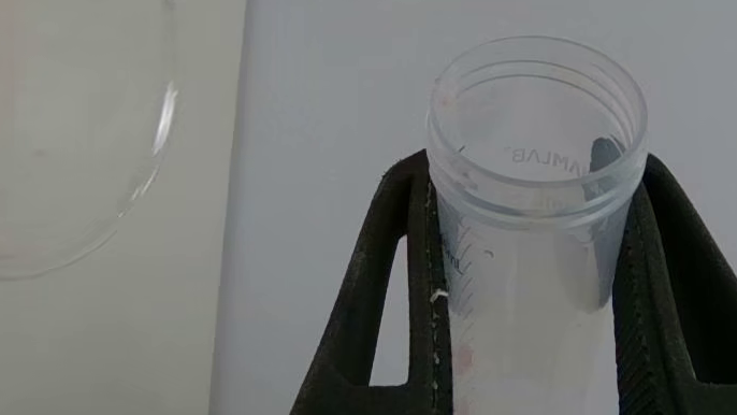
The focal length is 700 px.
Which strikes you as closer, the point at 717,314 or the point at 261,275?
the point at 717,314

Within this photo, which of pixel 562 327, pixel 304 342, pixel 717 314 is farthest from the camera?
pixel 304 342

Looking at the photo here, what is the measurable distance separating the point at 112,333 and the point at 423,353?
0.23m

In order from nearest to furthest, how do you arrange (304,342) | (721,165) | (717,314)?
(717,314), (721,165), (304,342)

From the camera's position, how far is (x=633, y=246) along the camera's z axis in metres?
0.14

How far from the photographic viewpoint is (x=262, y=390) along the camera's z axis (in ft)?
1.34

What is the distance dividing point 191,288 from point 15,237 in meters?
0.12

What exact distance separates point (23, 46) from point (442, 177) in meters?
0.18

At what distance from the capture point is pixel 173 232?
1.168 feet

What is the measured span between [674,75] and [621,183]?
9.18 inches

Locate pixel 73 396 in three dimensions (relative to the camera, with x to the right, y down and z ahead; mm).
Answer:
(-116, 76, 299)

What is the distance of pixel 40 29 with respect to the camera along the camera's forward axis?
0.26m

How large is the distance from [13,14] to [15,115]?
3.4 centimetres

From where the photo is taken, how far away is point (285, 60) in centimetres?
40.2

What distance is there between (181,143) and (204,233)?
2.10 inches

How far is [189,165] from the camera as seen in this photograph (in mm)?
362

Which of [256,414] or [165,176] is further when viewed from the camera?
[256,414]

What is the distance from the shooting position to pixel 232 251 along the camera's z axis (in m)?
0.41

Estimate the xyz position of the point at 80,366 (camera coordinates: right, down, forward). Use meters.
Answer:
(-0.114, 0.064, 0.300)

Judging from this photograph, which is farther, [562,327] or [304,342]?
[304,342]

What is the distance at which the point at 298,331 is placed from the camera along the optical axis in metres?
0.40

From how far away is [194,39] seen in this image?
35.5 centimetres

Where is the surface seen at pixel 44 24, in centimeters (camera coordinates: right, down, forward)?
(-11.3, -6.5, 26.4)
